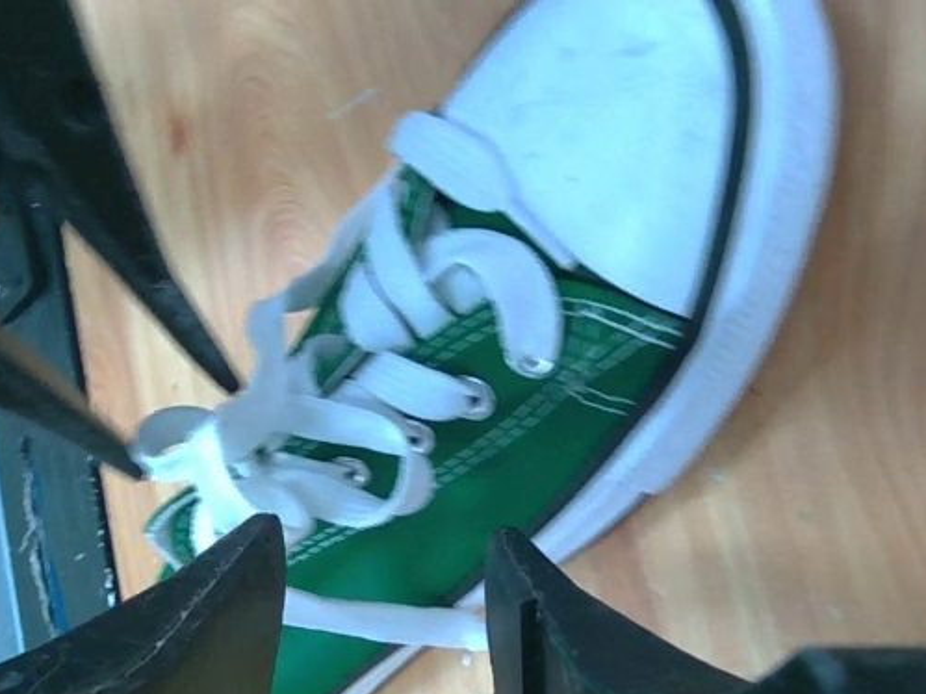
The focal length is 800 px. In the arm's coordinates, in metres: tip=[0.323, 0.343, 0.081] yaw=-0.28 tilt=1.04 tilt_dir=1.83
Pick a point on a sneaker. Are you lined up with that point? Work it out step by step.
Sneaker: pixel (544, 295)
Going straight down, the gripper lands at: (568, 503)
Error right in the picture ≈ 0.022 m, ignoring height (the point only appears left of the landing spot because of the viewpoint)
Error up in the picture ≈ 0.045 m
Picture right, in the arm's axes = (cos(yaw), sin(yaw)) = (cos(-0.28), sin(-0.28)) = (0.961, -0.276)
Picture up, in the arm's axes = (-sin(yaw), cos(yaw)) = (0.276, 0.961)
Move = error right × picture right + error up × picture up = 0.022 × (0.961, -0.276) + 0.045 × (0.276, 0.961) = (0.034, 0.037) m
New position = tip + move = (0.323, 0.343) + (0.034, 0.037) = (0.357, 0.380) m
Distance to move = √(0.034² + 0.037²) = 0.050 m
Lined up (within 0.02 m)? 0.050 ≥ 0.02, so no
